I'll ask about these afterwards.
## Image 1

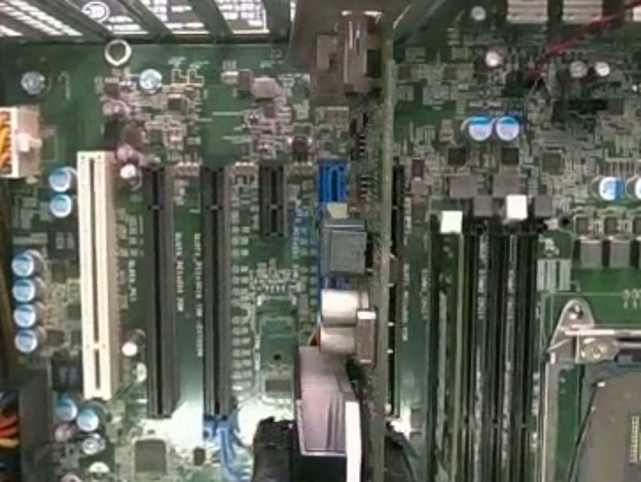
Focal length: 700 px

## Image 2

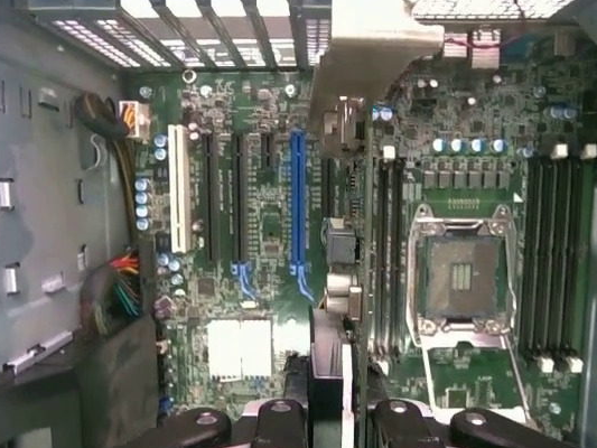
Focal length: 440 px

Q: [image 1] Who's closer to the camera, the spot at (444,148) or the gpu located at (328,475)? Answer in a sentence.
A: Of the gpu located at (328,475) and the spot at (444,148), the one nearer the lens is the gpu located at (328,475).
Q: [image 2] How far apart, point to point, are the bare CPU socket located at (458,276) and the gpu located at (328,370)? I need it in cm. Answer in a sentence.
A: Taking depth into account, the bare CPU socket located at (458,276) and the gpu located at (328,370) are 21.7 cm apart.
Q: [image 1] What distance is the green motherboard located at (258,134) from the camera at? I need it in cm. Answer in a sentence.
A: In camera coordinates, the green motherboard located at (258,134) has a depth of 24.5 cm.
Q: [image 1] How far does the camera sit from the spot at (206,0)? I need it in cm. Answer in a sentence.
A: The estimated depth of the spot at (206,0) from the camera is 18.5 cm.
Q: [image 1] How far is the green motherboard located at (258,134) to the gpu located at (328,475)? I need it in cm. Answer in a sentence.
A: The distance from the green motherboard located at (258,134) to the gpu located at (328,475) is 15.1 cm.
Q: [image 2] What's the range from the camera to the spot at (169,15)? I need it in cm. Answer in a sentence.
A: The distance from the camera to the spot at (169,15) is 21.1 cm.
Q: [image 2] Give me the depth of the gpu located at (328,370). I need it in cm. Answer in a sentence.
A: The gpu located at (328,370) sits 11.9 cm from the camera.
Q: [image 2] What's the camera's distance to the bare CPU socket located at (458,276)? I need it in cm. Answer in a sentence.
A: The image puts the bare CPU socket located at (458,276) at a depth of 30.9 cm.
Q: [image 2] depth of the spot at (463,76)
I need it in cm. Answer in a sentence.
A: Along the camera's viewing axis, the spot at (463,76) is 29.9 cm out.
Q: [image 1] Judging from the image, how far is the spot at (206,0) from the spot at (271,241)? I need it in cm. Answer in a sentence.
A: Going straight from the spot at (206,0) to the spot at (271,241) covers 9.1 cm.
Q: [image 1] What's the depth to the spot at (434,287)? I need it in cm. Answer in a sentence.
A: The depth of the spot at (434,287) is 25.0 cm.
